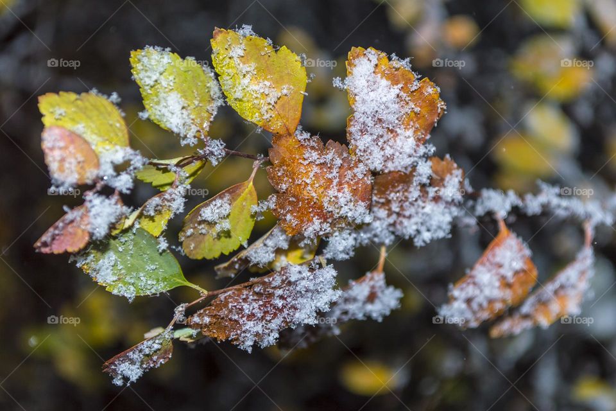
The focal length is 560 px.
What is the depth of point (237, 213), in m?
0.118
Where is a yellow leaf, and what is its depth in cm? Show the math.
Position in the image: (260, 79)
Edge pixels: (216, 29), (297, 123)
Span in pixels = √((297 - 216)² + (123 - 29)²) = 124 px
True span ≈ 2.5 cm
Depth = focal length · true span / span in pixels = 560 · 2.5 / 124 = 11.3 cm
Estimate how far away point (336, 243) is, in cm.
12.5
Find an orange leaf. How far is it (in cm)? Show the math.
Position in the image: (388, 110)
Edge pixels: (374, 49), (403, 171)
Span in pixels = √((403 - 374)² + (171 - 49)²) = 125 px
True span ≈ 2.6 cm
Depth = focal length · true span / span in pixels = 560 · 2.6 / 125 = 11.6 cm
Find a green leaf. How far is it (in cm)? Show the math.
Position in the image: (133, 266)
Edge pixels: (79, 255), (202, 290)
Span in pixels = √((202 - 79)² + (290 - 255)²) = 128 px
True span ≈ 2.6 cm
Depth = focal length · true span / span in pixels = 560 · 2.6 / 128 = 11.4 cm
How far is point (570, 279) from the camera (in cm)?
16.8
